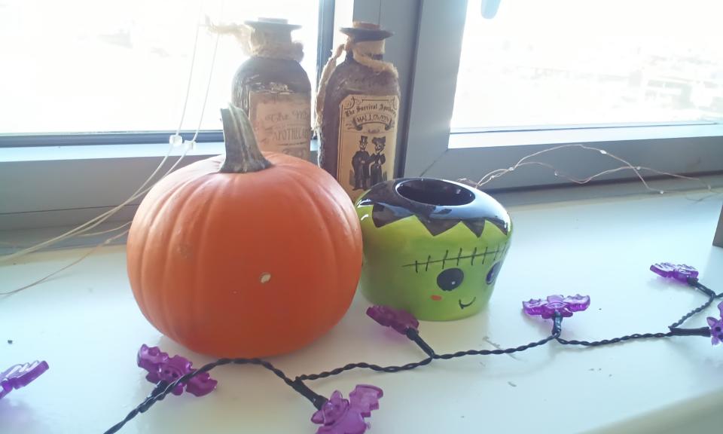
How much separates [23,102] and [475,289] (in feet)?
1.88

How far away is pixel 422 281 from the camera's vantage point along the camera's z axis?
46 cm

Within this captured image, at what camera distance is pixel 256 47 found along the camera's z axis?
506 mm

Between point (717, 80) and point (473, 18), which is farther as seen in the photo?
point (717, 80)

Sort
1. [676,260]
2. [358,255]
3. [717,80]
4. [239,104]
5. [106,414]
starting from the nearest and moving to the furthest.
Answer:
[106,414] → [358,255] → [239,104] → [676,260] → [717,80]

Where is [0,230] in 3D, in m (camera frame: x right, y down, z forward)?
(-0.41, 0.02, 0.59)

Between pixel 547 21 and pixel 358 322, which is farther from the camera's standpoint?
pixel 547 21

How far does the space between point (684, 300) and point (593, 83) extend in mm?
566

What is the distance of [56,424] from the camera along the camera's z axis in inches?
13.4

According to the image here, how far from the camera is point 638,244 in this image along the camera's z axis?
0.71m

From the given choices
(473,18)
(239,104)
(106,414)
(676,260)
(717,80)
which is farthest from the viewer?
(717,80)

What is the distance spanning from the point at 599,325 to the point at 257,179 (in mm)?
353

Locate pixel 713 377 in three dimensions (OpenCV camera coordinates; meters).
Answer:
(0.30, 0.13, 0.44)

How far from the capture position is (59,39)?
619 millimetres

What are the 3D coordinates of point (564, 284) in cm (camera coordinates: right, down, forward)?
(23, 7, 58)

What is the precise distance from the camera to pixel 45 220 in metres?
0.61

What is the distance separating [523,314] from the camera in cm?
51

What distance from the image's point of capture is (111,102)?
0.67 m

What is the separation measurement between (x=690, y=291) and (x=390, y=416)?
42cm

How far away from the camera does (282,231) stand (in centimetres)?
37

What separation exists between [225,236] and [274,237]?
3cm

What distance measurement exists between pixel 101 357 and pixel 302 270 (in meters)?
0.18

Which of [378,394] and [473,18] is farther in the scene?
[473,18]
